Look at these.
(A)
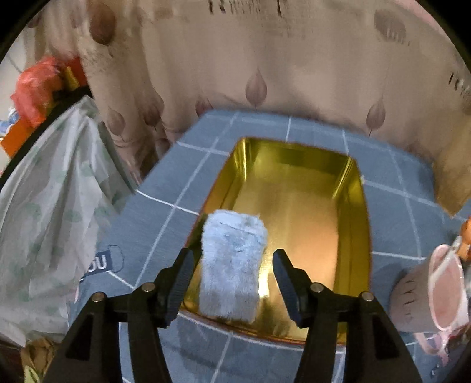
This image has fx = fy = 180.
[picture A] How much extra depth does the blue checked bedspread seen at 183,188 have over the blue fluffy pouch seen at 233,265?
Approx. 10.0 cm.
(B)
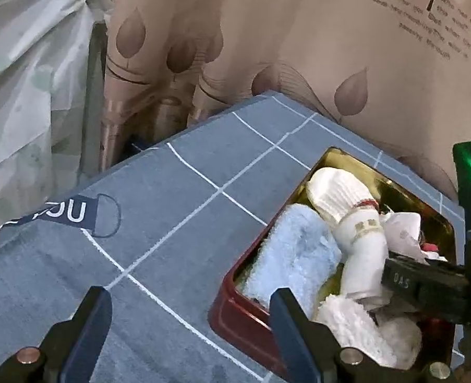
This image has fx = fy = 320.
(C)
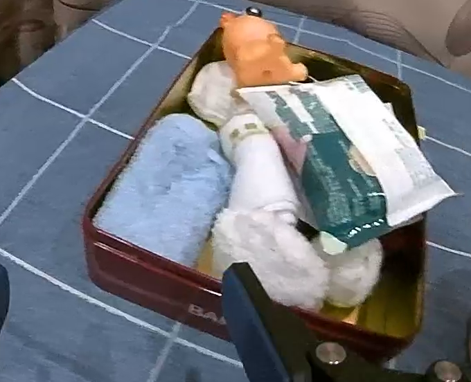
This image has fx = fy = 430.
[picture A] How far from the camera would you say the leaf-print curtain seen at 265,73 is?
Approx. 29.8 cm.
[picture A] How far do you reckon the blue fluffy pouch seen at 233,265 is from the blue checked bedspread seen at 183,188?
Approx. 14.7 cm.
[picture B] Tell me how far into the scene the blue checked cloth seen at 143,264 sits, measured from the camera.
Approx. 22.3 cm.
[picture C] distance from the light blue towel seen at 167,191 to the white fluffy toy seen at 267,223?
Approx. 6.0 cm.
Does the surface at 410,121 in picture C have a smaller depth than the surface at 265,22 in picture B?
Yes.
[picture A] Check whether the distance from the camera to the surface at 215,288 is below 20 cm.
Yes.
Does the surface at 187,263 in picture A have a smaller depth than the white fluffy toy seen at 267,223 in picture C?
Yes.
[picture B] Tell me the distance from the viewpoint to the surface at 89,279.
Approx. 19.9 cm.
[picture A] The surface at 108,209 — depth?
Approx. 50.8 cm.
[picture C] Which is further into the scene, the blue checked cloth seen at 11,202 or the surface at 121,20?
The surface at 121,20.
